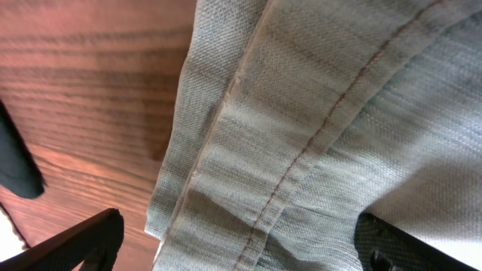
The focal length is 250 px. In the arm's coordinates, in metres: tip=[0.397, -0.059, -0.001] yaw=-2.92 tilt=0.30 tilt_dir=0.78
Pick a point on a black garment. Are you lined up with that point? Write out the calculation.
Black garment: at (20, 176)
Spot straight below the gripper: (245, 204)
Gap right in the image ~ -0.129 m
Gap up in the image ~ -0.015 m, ignoring height (the point only appears above the landing spot because of the viewpoint)
Image right, in the arm's axes = (cos(yaw), sin(yaw)) = (cos(-2.92), sin(-2.92)) = (-0.976, -0.220)
Image up, in the arm's axes = (-sin(yaw), cos(yaw)) = (0.220, -0.976)
Move = gap right * image right + gap up * image up = -0.129 * (-0.976, -0.220) + (-0.015) * (0.220, -0.976) = (0.123, 0.043) m
Target = tip + move = (0.397, -0.059) + (0.123, 0.043) = (0.520, -0.016) m
Distance to move = sqrt(0.123**2 + 0.043**2) = 0.130 m
Lined up (within 0.02 m)? 0.130 >= 0.02, so no
